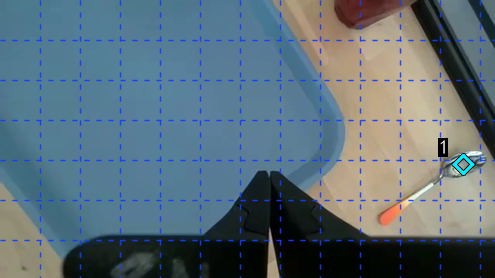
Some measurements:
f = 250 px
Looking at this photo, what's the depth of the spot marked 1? 36.1 cm
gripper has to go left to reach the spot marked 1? no
